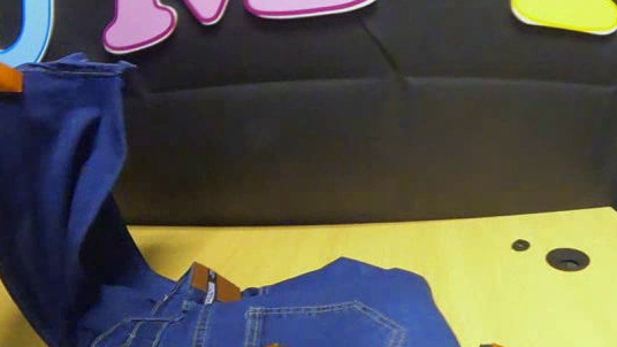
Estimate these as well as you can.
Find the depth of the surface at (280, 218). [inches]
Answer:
Roughly 22.3in.
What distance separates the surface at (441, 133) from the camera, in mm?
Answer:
Roughly 442mm.
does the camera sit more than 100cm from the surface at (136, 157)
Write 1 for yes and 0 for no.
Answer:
0
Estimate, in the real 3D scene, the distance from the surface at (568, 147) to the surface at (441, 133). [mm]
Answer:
Looks like 184mm.
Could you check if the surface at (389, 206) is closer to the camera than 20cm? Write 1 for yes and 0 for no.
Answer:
0
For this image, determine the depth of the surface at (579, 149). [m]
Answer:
Estimated at 0.403m.
